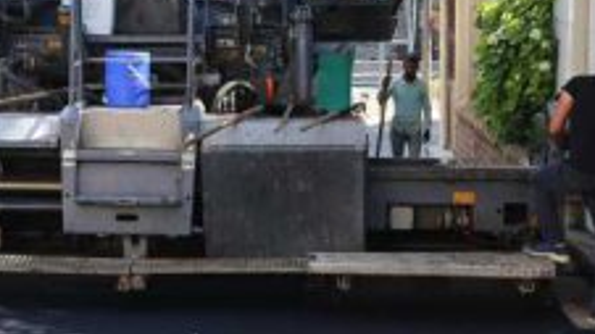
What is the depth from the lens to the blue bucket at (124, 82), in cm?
1221.1
